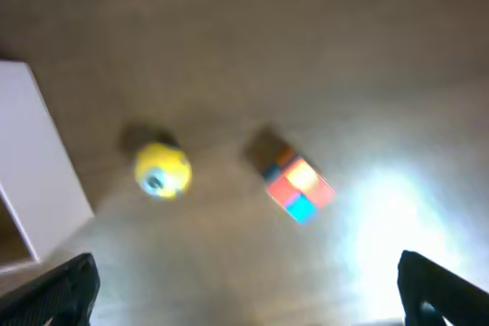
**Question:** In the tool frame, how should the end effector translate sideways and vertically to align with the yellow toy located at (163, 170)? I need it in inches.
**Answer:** 3.0 to the left / 2.3 down

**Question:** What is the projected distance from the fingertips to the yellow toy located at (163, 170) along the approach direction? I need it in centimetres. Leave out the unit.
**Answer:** 18.9

